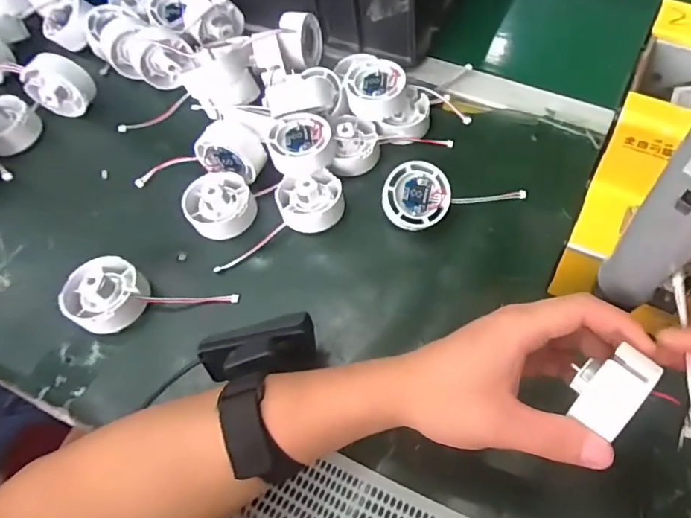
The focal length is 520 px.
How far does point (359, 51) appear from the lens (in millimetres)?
537

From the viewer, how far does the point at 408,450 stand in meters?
0.338

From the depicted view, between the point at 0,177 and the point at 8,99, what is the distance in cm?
7.8

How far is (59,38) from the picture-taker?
0.607 m

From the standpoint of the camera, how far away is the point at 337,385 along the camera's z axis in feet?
1.001

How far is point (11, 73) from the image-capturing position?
1.899ft

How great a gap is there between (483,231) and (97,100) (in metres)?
0.427

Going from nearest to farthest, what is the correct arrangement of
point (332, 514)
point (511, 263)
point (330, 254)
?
point (332, 514)
point (511, 263)
point (330, 254)

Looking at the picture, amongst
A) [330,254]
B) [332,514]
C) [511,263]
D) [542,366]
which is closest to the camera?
[542,366]

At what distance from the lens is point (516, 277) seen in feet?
1.311

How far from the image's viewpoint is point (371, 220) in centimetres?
45.6

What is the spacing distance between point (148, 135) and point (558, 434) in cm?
45.7

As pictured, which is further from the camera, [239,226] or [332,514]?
[239,226]

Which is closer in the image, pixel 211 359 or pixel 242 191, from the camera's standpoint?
pixel 211 359

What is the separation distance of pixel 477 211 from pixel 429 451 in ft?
0.639

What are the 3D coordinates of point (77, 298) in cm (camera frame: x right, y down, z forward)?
(-19.6, 2.9, 42.8)

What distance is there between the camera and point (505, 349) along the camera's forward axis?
25.6 cm

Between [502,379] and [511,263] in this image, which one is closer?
[502,379]

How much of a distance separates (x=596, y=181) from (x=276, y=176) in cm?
26.4

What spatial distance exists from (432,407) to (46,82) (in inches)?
19.51

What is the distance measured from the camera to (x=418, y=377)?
0.275 meters

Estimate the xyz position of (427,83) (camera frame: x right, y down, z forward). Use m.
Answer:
(0.085, -0.177, 0.511)

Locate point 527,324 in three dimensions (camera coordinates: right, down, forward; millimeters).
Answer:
(96, 34, 259)
